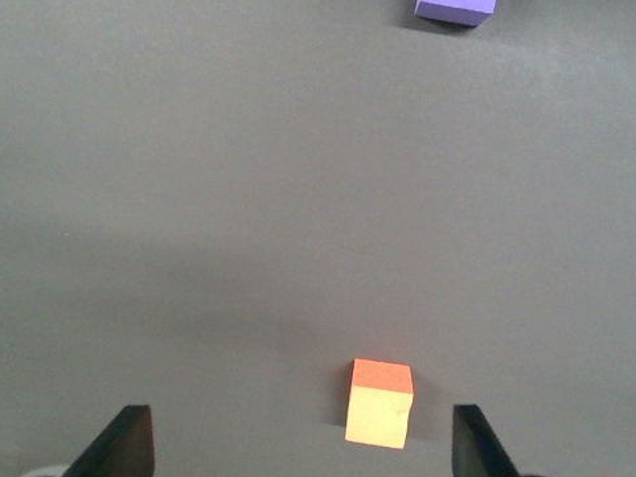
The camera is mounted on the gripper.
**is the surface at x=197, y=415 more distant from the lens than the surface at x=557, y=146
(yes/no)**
yes

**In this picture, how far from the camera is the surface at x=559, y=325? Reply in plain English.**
Maybe 20.7 inches.

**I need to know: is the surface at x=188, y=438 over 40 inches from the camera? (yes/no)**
no

